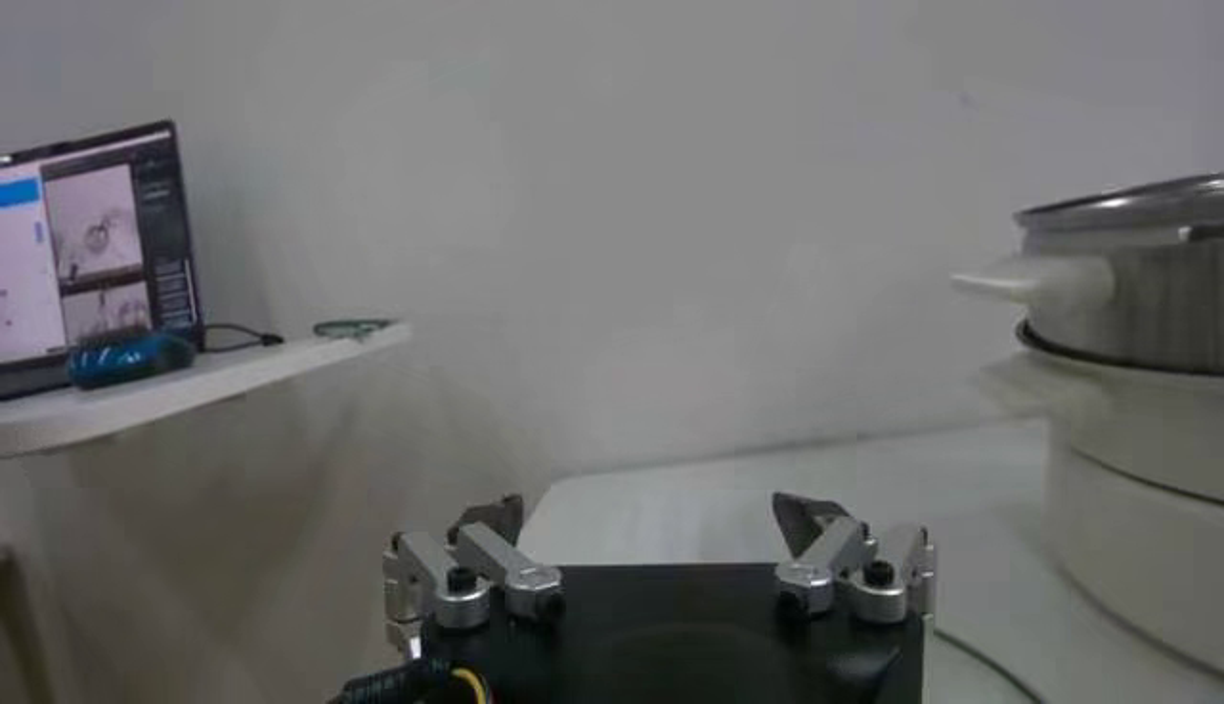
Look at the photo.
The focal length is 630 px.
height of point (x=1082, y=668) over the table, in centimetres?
0.0

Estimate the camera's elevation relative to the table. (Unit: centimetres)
24.0

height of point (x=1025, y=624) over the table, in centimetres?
0.0

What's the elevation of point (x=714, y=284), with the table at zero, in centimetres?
18.6

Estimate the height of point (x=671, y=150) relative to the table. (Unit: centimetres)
33.3

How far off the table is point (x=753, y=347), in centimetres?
11.3

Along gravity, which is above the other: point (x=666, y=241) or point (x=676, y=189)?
point (x=676, y=189)

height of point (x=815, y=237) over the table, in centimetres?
21.8

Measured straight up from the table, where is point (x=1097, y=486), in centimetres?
7.8

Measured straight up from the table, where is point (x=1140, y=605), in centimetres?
2.5

